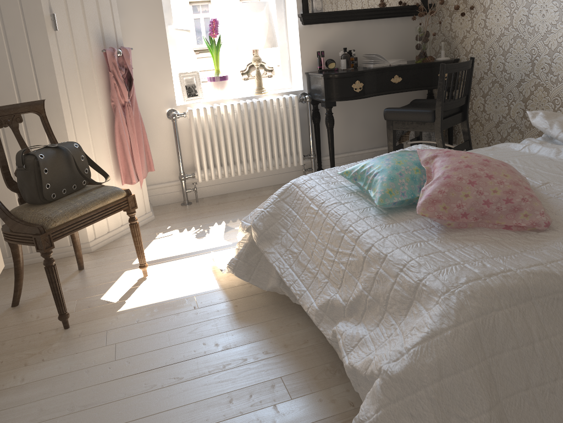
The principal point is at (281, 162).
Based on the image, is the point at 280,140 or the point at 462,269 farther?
the point at 280,140

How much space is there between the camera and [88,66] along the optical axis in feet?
8.95

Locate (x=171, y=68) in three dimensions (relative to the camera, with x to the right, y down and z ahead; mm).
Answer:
(-759, -646, 3339)

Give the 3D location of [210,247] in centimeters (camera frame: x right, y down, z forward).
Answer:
(-39, 47, 269)

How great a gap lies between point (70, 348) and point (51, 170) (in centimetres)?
73

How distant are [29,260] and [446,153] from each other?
7.52ft

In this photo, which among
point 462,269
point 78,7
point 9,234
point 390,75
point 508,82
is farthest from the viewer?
point 390,75

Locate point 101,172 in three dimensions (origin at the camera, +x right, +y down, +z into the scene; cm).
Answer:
(-87, 5, 235)

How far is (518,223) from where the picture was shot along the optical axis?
1328 millimetres

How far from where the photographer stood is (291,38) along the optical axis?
374 cm

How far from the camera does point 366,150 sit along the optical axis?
3.92 m

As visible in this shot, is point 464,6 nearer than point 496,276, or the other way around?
point 496,276

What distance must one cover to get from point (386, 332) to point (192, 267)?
4.76 feet

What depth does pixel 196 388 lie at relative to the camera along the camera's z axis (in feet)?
5.18

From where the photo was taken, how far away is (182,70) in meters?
3.61

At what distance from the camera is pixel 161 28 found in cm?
327

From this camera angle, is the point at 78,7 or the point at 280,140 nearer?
the point at 78,7

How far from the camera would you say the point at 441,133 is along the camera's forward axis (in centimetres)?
291

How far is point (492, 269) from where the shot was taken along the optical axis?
1120 millimetres

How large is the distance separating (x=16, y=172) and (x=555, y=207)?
202 centimetres

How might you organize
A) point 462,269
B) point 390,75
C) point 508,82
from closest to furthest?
1. point 462,269
2. point 508,82
3. point 390,75

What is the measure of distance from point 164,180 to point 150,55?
34.3 inches

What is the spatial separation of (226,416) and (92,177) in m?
1.75
